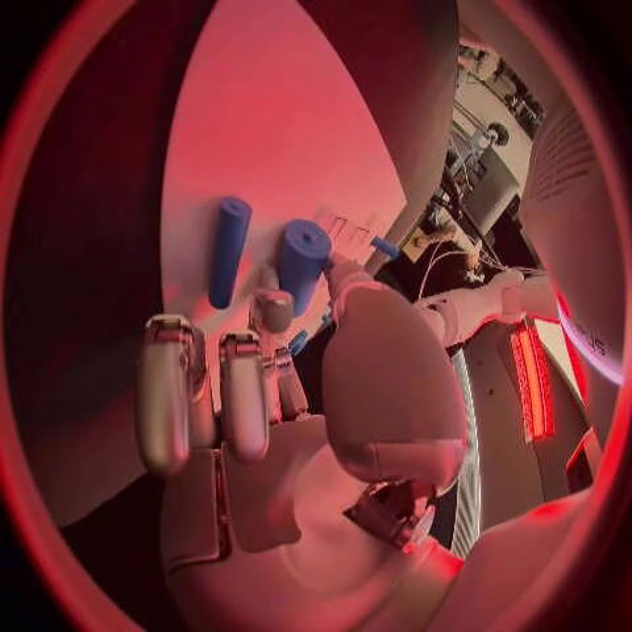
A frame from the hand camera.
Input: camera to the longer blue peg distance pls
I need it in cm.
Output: ~7.0cm.
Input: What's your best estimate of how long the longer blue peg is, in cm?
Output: ~4.8cm.
